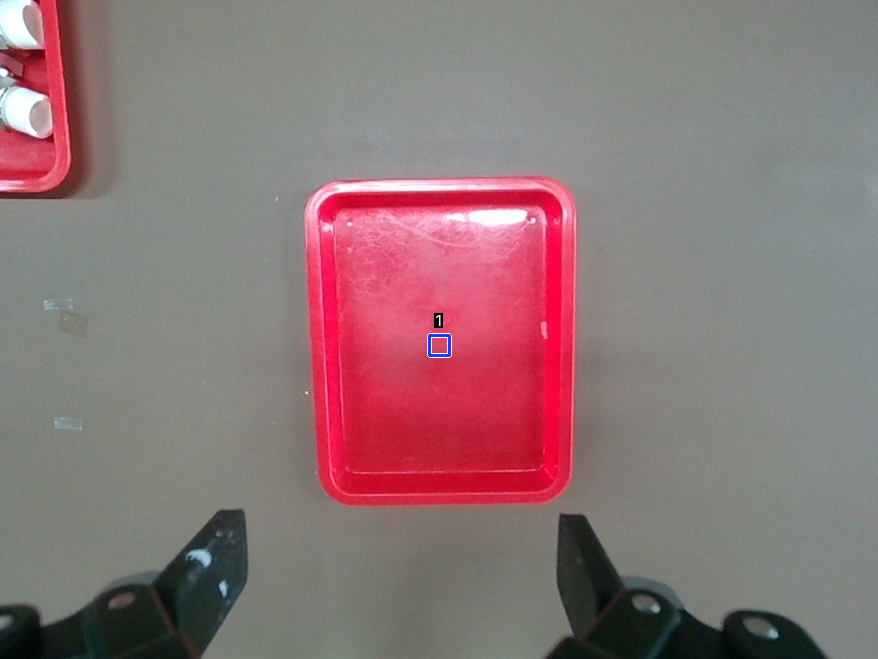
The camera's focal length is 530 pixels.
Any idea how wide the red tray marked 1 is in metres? 0.266 meters
